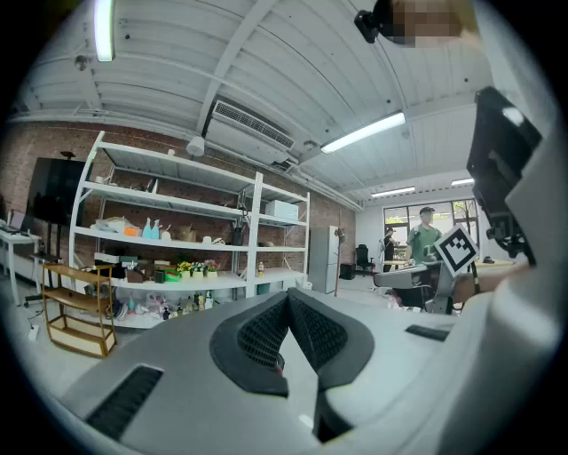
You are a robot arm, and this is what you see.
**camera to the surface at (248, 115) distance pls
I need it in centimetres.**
142

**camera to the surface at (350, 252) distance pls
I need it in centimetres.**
487

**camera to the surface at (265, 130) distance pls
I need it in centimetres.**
168

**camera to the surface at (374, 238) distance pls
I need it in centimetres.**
484

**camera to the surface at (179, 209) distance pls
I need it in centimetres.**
151

